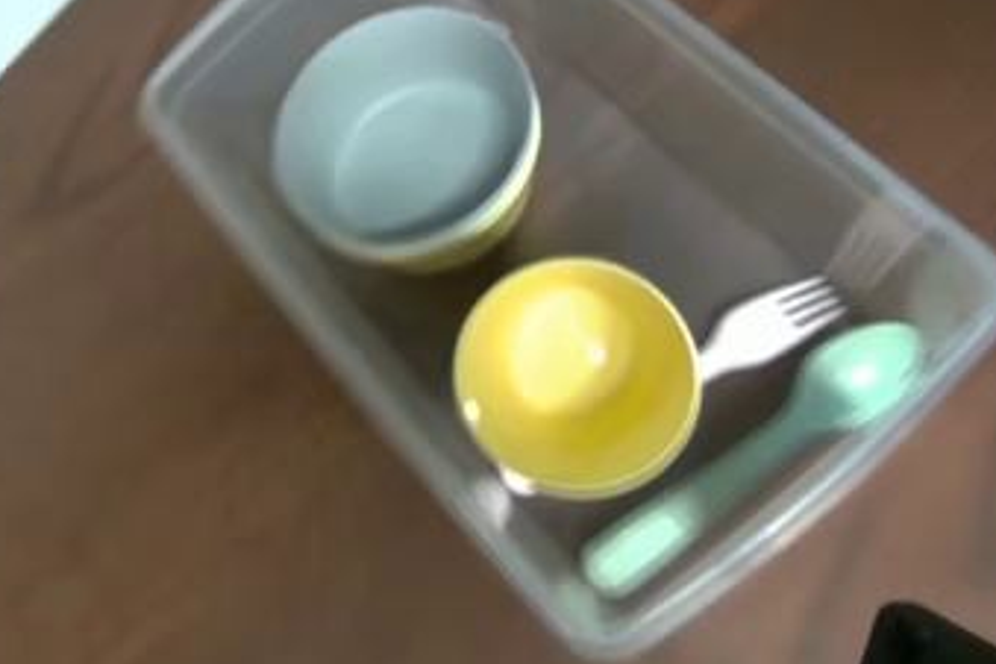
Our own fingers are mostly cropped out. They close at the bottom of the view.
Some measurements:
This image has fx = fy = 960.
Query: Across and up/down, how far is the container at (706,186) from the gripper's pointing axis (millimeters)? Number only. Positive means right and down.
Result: [+149, +70]
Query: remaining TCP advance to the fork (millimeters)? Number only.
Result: 301
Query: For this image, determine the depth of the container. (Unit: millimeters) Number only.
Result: 448
